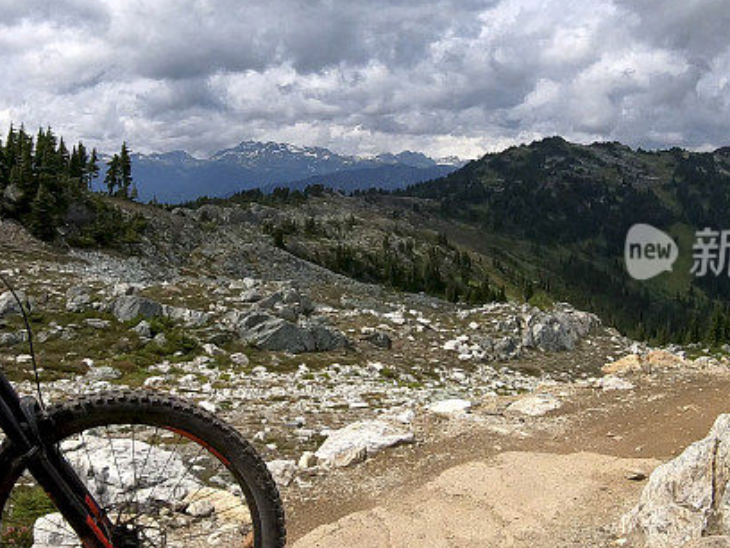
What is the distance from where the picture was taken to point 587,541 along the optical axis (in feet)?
21.2

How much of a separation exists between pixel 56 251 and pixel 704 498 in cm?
4920

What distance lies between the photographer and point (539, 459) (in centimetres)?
880

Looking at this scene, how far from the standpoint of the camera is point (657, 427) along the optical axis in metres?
11.8

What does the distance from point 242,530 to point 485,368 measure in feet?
73.0

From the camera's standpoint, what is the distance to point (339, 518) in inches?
294

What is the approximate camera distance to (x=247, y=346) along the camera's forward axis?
2493cm

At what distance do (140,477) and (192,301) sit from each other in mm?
24446

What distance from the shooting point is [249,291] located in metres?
32.3

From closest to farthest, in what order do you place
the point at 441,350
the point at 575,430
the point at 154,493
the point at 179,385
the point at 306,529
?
the point at 154,493, the point at 306,529, the point at 575,430, the point at 179,385, the point at 441,350

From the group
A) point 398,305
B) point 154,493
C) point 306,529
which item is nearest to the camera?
point 154,493

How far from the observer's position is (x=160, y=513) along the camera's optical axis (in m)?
5.01

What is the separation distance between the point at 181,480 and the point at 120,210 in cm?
6824

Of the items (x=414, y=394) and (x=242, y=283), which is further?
(x=242, y=283)

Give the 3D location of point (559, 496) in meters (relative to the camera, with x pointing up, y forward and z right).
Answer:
(-2.25, 7.50, 1.94)

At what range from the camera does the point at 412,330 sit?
30616 millimetres

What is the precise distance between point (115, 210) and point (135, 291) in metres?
36.8

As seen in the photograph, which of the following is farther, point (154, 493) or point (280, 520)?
point (154, 493)

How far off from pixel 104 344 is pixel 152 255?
36298 millimetres

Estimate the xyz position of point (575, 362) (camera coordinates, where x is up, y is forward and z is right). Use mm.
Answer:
(-3488, 29193, 8218)

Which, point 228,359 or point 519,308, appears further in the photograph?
point 519,308

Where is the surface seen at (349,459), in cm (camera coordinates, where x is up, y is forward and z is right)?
(-243, 948, -22)

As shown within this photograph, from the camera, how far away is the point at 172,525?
5.49 m
